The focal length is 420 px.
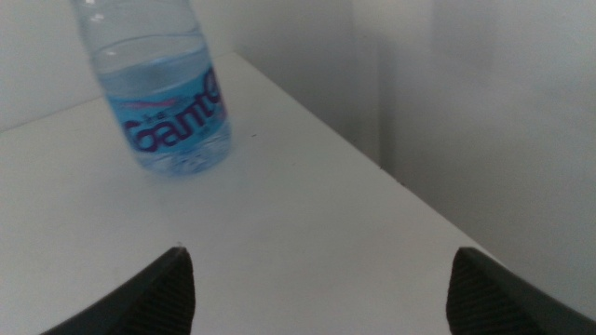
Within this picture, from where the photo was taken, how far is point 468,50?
1.155 feet

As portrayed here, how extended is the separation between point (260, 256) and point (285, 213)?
0.102 ft

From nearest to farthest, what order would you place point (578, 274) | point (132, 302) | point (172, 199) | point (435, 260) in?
1. point (132, 302)
2. point (435, 260)
3. point (172, 199)
4. point (578, 274)

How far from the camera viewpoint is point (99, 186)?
0.929ft

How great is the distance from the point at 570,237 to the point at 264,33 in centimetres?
33.7

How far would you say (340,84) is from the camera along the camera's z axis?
1.724ft

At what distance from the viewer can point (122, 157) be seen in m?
0.308

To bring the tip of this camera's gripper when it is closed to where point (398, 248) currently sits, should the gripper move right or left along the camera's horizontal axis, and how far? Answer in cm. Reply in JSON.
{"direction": "right", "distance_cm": 4.1}

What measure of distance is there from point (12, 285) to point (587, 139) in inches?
14.17

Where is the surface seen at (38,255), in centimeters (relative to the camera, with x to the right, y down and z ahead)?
(-14.6, 5.0, 23.8)

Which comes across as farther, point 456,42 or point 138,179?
point 456,42

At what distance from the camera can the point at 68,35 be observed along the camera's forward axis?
36.7cm

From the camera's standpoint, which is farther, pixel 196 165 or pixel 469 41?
pixel 469 41

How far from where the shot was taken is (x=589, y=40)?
0.261m

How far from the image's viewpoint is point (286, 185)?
0.252 metres

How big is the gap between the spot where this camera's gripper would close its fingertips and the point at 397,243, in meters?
0.094

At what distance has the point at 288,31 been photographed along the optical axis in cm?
46.1

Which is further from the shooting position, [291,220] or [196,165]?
[196,165]

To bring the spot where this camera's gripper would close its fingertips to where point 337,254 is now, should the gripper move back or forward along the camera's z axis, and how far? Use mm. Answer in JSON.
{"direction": "forward", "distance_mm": 85}

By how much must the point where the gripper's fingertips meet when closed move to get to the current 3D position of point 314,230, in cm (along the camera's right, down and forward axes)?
(0.2, 0.2, 10.0)

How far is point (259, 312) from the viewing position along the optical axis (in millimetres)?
185

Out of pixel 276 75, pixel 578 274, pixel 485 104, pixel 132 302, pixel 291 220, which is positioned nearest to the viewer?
pixel 132 302

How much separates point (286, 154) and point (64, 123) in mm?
216

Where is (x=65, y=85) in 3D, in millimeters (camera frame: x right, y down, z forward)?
(-211, -74, 385)

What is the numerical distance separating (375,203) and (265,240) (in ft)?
0.204

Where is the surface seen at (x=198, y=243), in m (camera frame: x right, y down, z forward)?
(-0.053, 0.041, 0.225)

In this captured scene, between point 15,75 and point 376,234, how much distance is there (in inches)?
13.40
